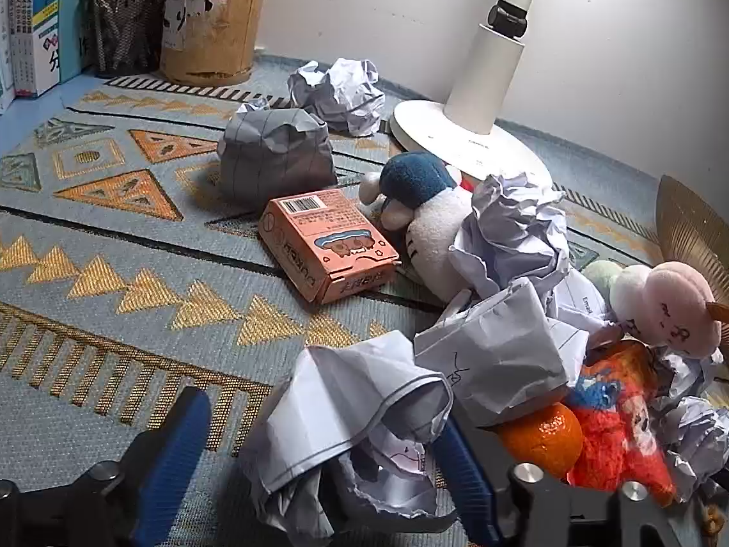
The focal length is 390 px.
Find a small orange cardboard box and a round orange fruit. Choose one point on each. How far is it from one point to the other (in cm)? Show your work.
Small orange cardboard box: pixel (331, 252), depth ≈ 16.8 cm
Round orange fruit: pixel (544, 437), depth ≈ 10.8 cm
Difference across the image ≈ 9.5 cm
Depth difference = 16.8 − 10.8 = 6.0 cm
Straight-line distance = √(difference across the image² + depth difference²) = √(9.5² + 6.0²) = 11.2 cm
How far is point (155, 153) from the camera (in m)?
0.233
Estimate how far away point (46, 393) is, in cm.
11.9
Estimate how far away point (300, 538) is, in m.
0.078
